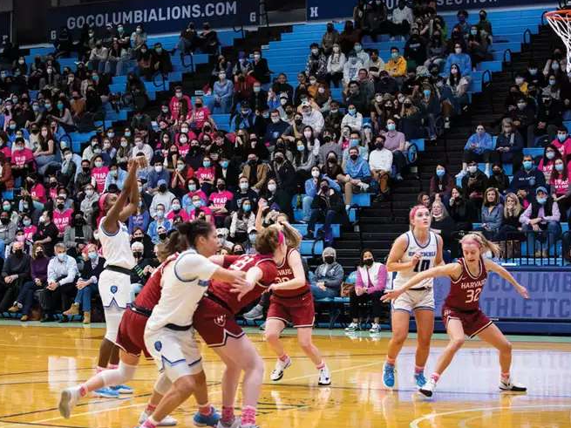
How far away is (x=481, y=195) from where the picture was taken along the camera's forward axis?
19.4 metres

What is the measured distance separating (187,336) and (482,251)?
395cm

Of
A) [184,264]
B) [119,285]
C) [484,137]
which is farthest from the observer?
[484,137]

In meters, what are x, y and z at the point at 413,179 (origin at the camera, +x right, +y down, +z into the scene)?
(2.62, -0.71, 21.92)

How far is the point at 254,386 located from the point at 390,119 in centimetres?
1413

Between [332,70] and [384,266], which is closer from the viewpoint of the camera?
[384,266]

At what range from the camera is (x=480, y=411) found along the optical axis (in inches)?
400

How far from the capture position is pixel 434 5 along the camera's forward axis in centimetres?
2566

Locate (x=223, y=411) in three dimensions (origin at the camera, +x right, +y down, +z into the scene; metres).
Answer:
(-0.52, 1.67, 9.11)

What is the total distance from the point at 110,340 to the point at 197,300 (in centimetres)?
284

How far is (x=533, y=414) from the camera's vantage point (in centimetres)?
1000

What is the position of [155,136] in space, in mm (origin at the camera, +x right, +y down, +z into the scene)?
(-3136, -1873, 25860)

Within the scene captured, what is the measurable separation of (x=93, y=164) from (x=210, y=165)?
3425mm

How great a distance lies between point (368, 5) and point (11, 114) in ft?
32.4

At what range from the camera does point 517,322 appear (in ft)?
58.4

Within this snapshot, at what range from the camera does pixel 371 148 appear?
2192 centimetres

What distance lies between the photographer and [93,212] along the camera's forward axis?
22244 mm

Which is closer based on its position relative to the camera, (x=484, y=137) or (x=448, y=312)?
(x=448, y=312)

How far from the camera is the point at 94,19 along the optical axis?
32.4m

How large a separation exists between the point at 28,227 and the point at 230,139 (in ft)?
15.9

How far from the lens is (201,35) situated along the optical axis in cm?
2944

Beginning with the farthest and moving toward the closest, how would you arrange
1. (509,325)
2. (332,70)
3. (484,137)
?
1. (332,70)
2. (484,137)
3. (509,325)

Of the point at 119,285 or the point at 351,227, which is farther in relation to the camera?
the point at 351,227
